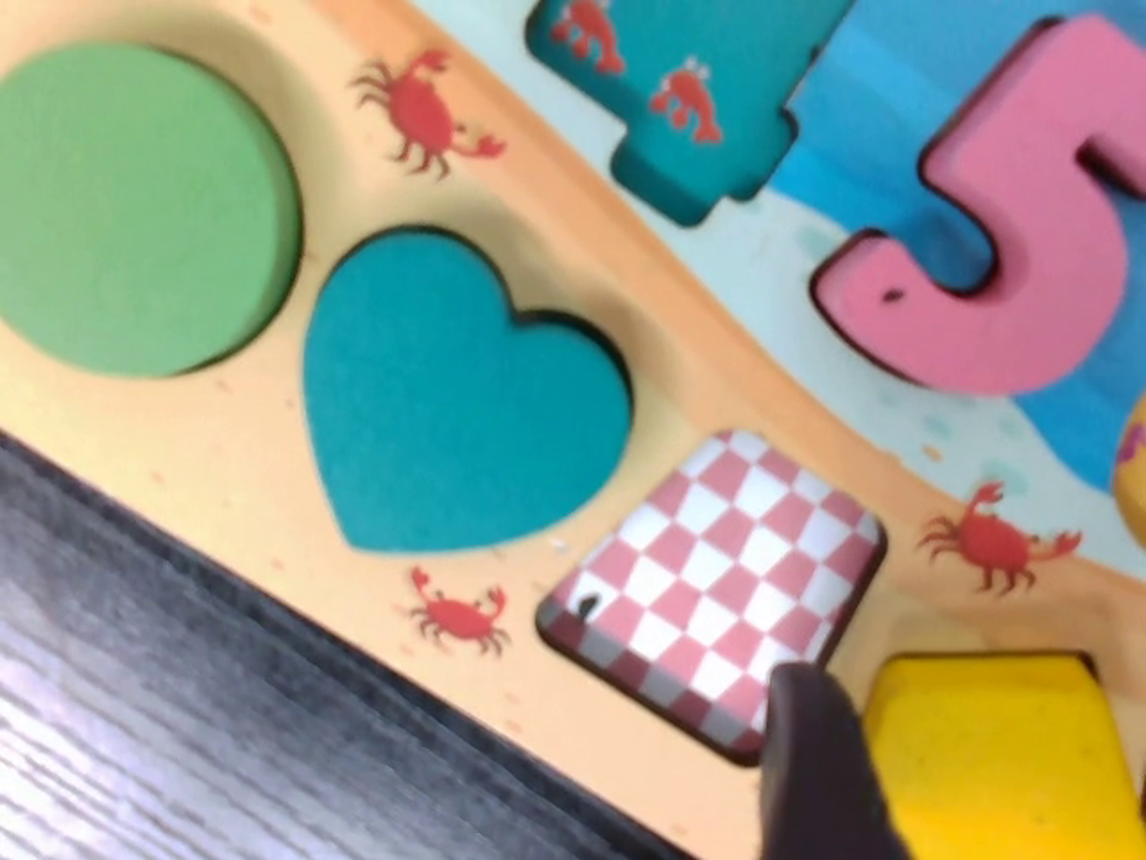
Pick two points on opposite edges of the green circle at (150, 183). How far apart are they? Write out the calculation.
True size ≈ 3.4 cm
Opposite edges: (150, 47), (150, 377)
Size in the image = 377 - 47 = 330 px
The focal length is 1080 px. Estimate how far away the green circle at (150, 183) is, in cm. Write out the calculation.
Depth = focal length × true size / size in the image = 1080 × 3.4 / 330 = 11.1 cm
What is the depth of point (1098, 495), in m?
0.120
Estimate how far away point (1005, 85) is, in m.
0.106
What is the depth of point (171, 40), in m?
0.113
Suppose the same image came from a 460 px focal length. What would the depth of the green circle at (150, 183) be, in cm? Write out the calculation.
Depth = focal length × true size / size in the image = 460 × 3.4 / 330 = 4.7 cm
